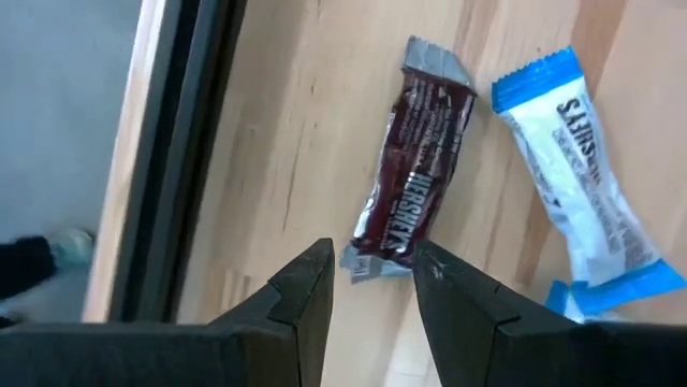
What distance is the dark brown candy bar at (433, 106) from the robot's fingertips?
The dark brown candy bar lies roughly 56 mm from the fingertips.
